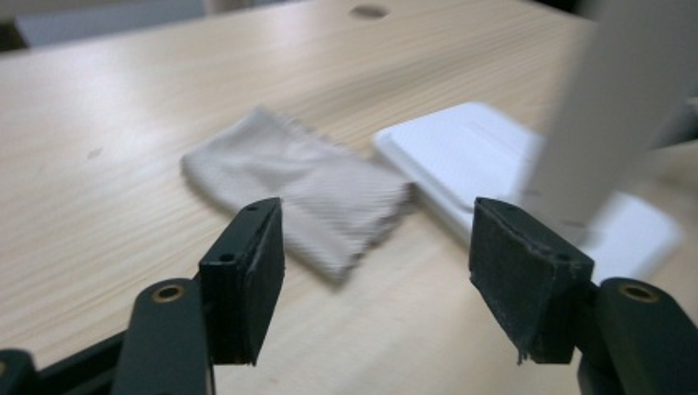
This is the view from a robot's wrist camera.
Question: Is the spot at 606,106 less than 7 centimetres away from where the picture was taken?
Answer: No.

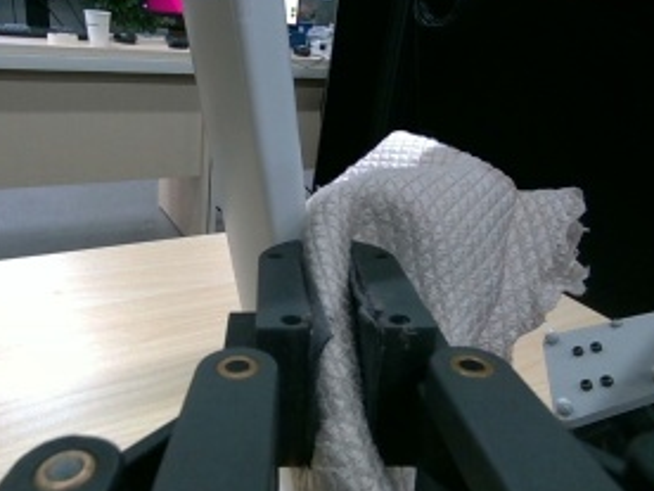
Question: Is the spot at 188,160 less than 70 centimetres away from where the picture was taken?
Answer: No.

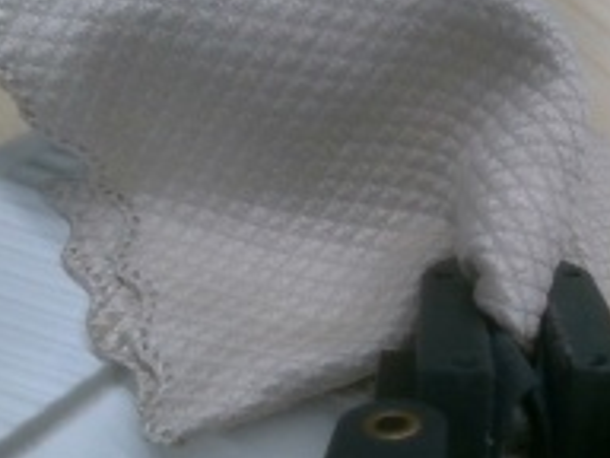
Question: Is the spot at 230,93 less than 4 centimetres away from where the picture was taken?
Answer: No.

